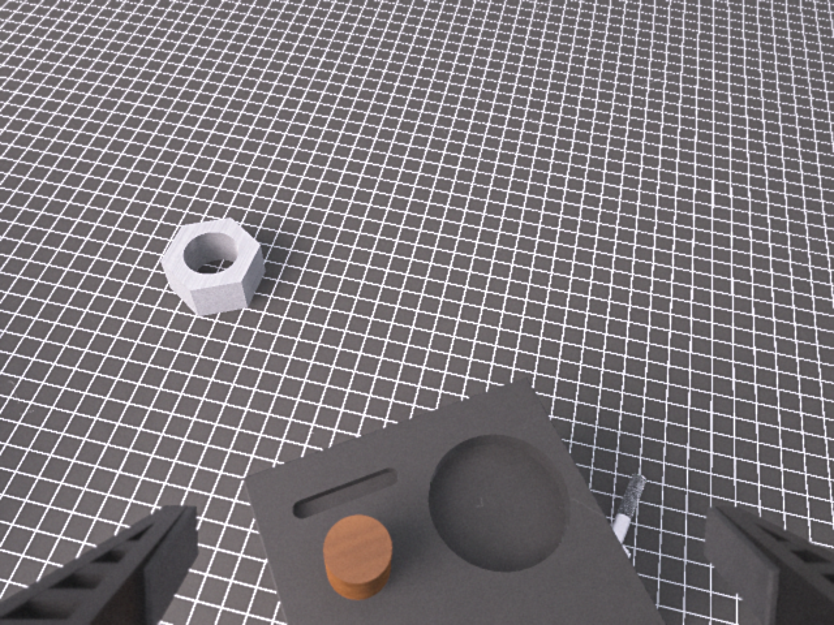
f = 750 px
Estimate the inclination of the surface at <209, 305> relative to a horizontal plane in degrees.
Approx. 90 degrees.
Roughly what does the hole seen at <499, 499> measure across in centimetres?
Approx. 3.7 centimeters.
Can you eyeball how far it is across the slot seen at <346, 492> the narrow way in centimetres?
Approx. 0.5 centimeters.
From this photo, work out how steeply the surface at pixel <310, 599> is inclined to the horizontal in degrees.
Approx. 0 degrees.
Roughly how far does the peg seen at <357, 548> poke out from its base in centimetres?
Approx. 1.5 centimeters.
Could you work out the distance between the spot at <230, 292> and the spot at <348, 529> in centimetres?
Approx. 13.1 centimeters.
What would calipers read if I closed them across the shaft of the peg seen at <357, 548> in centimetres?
Approx. 1.6 centimeters.
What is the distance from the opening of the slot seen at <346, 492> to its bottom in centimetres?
Approx. 0.3 centimeters.
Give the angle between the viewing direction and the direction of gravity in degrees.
Approx. 35 degrees.
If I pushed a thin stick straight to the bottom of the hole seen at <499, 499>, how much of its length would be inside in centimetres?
Approx. 0.7 centimeters.
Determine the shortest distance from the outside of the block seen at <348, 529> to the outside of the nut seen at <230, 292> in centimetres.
Approx. 9.0 centimeters.
